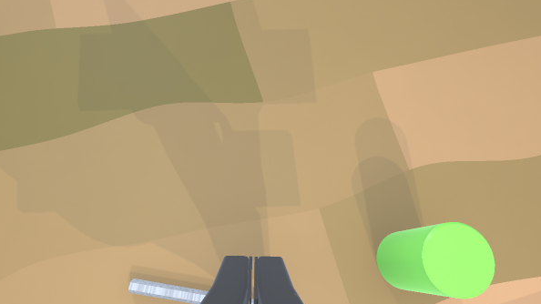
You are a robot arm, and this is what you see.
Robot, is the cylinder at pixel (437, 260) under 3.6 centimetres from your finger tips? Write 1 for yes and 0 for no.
0

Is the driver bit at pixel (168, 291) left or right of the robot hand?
Left for the driver bit at pixel (168, 291).

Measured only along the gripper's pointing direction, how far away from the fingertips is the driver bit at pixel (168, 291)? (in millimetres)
Around 8 millimetres forward.

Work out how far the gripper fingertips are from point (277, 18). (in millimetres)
136 millimetres.

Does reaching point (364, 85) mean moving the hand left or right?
I'd say right.

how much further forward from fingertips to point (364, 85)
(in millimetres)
Around 61 millimetres to go.

